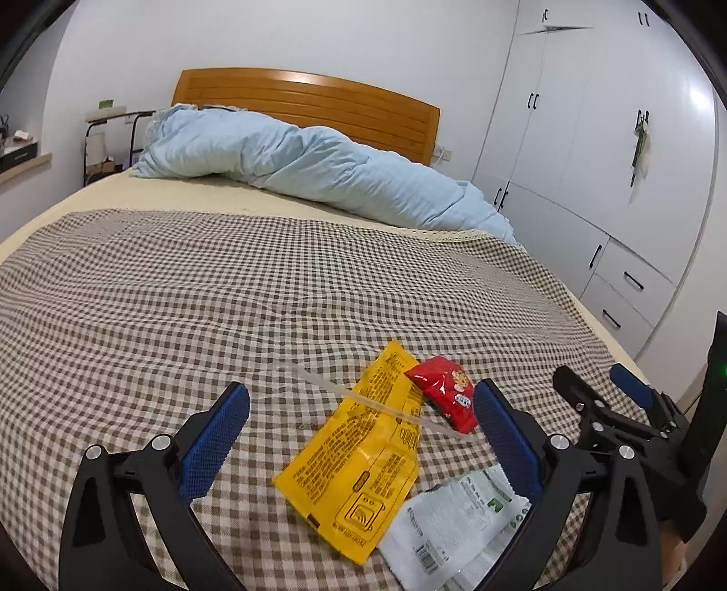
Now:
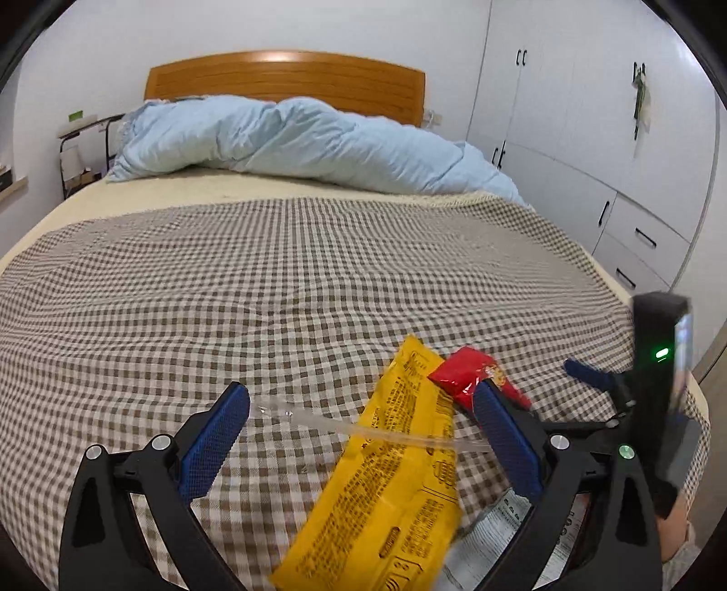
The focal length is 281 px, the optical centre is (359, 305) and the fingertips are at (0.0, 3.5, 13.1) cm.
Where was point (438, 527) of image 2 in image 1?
[399, 477]
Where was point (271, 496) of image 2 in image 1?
[273, 443]
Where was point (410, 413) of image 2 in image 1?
[386, 393]
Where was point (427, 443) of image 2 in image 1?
[397, 414]
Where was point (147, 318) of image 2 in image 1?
[178, 302]
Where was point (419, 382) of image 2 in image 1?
[397, 375]
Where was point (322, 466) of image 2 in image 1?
[316, 425]
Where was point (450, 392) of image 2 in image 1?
[422, 387]
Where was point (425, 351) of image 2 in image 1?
[405, 354]
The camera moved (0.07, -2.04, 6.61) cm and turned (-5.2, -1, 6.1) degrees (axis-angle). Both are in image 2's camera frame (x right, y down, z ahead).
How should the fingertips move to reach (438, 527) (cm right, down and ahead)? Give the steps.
Match in image 1: (399, 477)
Lens distortion: too large to triangulate
Estimated depth ≈ 11.5 cm
Right of the camera ≈ 4.4 cm
Down from the camera ≈ 12.3 cm
From the fingertips = (right, down, depth) − fingertips = (4.4, 12.3, 11.5) − (0.0, 3.5, 13.1) = (4.4, 8.8, -1.6) cm
Is that point where the fingertips would close? no
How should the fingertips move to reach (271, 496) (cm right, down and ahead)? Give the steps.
Match in image 1: (273, 443)
Lens distortion: too large to triangulate
Estimated depth ≈ 13.4 cm
Right of the camera ≈ -5.3 cm
Down from the camera ≈ 11.5 cm
From the fingertips = (right, down, depth) − fingertips = (-5.3, 11.5, 13.4) − (0.0, 3.5, 13.1) = (-5.3, 8.0, 0.3) cm
Is that point where the fingertips would close? no
